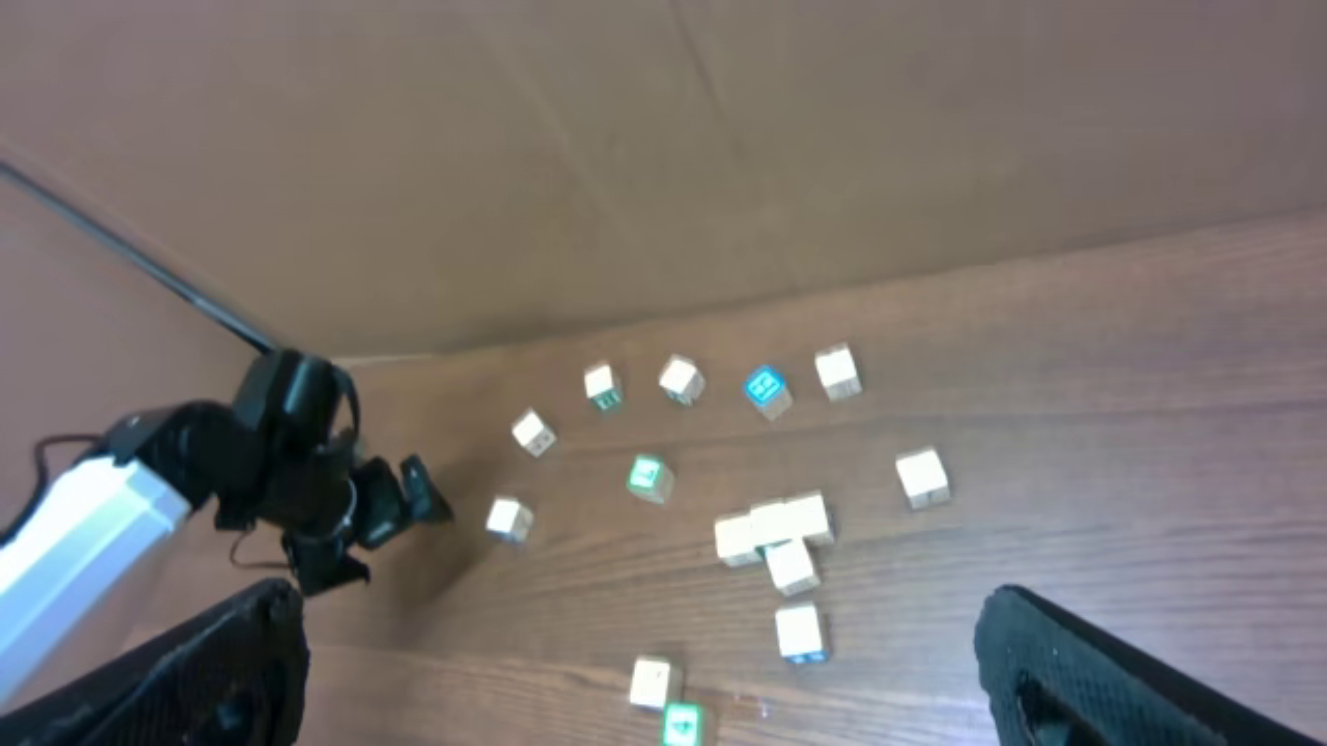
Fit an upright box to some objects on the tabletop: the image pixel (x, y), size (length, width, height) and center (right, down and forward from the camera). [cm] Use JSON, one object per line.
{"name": "white cube", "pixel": [799, 630], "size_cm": [3.7, 3.2, 3.0], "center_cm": [10.4, 19.4, 49.6]}
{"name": "white cube", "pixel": [923, 477], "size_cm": [3.4, 3.1, 2.9], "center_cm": [20.2, 8.4, 52.0]}
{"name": "white cube", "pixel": [656, 682], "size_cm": [3.4, 3.2, 3.1], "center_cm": [-0.2, 24.3, 52.2]}
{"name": "white cube", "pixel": [791, 562], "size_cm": [3.4, 3.3, 2.8], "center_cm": [10.3, 15.5, 52.6]}
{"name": "white cube", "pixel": [809, 514], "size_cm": [3.8, 3.0, 2.9], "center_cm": [12.0, 12.2, 53.9]}
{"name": "white cube", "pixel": [735, 541], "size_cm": [3.7, 3.1, 2.9], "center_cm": [6.3, 14.2, 55.8]}
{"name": "white cube", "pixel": [836, 367], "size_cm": [3.6, 3.0, 2.9], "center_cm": [15.8, 0.2, 60.4]}
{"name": "blue and white cube", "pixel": [766, 388], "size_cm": [3.3, 3.2, 3.1], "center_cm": [9.9, 2.1, 62.2]}
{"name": "green and white cube", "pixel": [650, 477], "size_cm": [3.4, 3.0, 3.1], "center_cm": [-0.9, 10.1, 62.7]}
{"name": "white cube", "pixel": [681, 378], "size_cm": [3.8, 3.6, 2.9], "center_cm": [2.0, 1.1, 67.6]}

